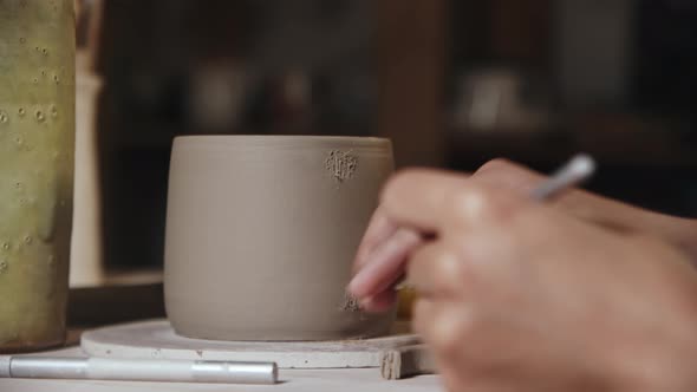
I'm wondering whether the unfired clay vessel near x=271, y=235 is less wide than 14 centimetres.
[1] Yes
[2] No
[1]
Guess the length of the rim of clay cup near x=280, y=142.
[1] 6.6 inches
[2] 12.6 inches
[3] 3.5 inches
[3]
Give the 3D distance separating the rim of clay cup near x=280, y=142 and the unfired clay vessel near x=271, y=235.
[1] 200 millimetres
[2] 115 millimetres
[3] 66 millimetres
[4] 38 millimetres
[4]
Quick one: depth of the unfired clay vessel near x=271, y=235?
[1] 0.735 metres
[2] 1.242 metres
[1]
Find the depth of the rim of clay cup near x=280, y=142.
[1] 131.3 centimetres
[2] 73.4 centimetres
[2]
